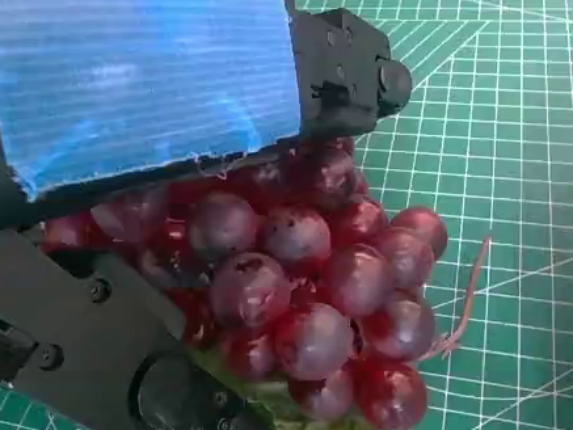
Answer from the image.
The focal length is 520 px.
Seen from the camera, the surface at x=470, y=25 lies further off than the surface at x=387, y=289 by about 13.4 centimetres.
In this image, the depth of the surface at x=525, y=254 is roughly 16.4 centimetres.
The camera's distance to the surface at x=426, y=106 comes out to 21.8 centimetres.
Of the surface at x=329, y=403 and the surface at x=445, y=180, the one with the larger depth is the surface at x=445, y=180.
